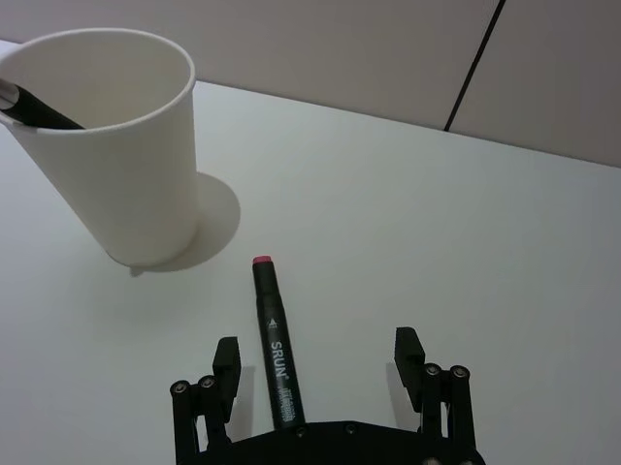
How far back from the lens is the marker pen at (274, 359) in cm? Just the number.
20.0
Where along the depth axis is the point at (191, 440), counting from the camera in cm? Just the number.
12.4
Am I right that the point at (178, 83) is closer to the camera than the paper cup at (127, 174), or not?
No
How far back from the lens is the point at (259, 121) in cm? Just the number.
35.0
what is distance of the point at (389, 249) to the camera
Measure in cm. Just the number.
27.0
How much farther from the camera is the point at (245, 77) than the point at (340, 292) in cm? Just the number.
12.1
Estimate how far from the lens the point at (29, 331) is. Measure in cm. Just the number.
21.9
